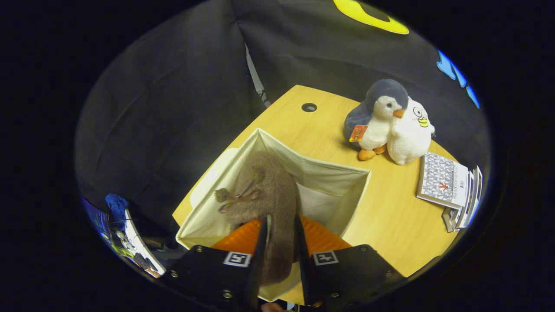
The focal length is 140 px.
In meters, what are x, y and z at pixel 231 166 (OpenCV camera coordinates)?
(-0.074, 0.008, 0.204)

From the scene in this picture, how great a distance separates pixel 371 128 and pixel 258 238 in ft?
1.032

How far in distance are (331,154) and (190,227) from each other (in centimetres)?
36.9

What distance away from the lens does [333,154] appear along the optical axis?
0.365 metres

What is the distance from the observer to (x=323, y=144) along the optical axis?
38.6 centimetres

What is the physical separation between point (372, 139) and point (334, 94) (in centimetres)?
38.2

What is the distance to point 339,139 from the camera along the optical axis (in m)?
0.385

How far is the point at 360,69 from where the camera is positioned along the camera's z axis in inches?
14.54

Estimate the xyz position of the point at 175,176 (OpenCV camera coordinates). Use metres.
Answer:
(-0.628, 0.101, 0.673)

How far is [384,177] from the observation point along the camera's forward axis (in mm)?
302

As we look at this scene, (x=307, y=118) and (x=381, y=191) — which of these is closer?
(x=381, y=191)

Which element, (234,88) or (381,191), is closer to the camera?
(381,191)

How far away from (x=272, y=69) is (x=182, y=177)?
88.0 cm

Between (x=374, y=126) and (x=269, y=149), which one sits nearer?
(x=269, y=149)

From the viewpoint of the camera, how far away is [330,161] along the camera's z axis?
1.168ft

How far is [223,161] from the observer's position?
0.409 m

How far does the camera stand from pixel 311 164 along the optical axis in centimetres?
19.1

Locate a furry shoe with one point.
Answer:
(265, 190)
